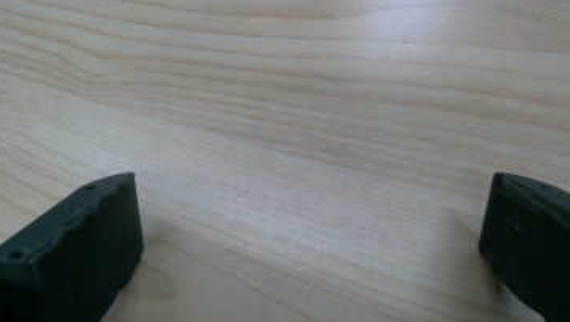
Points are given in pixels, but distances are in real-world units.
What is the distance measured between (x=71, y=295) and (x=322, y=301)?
0.057 metres

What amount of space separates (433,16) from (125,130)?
122 millimetres

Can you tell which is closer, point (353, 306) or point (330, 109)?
point (353, 306)

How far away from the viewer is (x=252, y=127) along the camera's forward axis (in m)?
0.114

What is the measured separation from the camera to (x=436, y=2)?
14.1 cm

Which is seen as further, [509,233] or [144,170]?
[144,170]

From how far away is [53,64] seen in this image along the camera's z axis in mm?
126

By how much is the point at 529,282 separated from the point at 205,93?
103 mm

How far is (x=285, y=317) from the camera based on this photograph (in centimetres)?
8.8

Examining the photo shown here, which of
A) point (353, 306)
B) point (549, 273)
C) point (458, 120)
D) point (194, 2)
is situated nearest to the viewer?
point (549, 273)

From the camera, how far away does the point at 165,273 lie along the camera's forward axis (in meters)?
0.093

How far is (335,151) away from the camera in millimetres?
110

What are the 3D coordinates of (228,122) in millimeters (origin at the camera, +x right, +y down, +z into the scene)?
(-19, -13, 115)

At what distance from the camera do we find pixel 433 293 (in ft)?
0.299

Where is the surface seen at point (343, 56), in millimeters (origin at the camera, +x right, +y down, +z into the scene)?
(21, -38, 128)

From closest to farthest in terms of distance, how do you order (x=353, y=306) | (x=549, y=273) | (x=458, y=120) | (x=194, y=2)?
(x=549, y=273) → (x=353, y=306) → (x=458, y=120) → (x=194, y=2)

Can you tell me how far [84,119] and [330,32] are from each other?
0.093 m

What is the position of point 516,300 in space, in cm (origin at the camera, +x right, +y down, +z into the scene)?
(6.0, 3.6, 9.1)

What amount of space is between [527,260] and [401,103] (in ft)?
0.205

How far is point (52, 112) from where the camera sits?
0.381 feet

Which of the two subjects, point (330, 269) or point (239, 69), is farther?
point (239, 69)

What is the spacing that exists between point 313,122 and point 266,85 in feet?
0.071

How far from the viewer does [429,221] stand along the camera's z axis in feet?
0.327
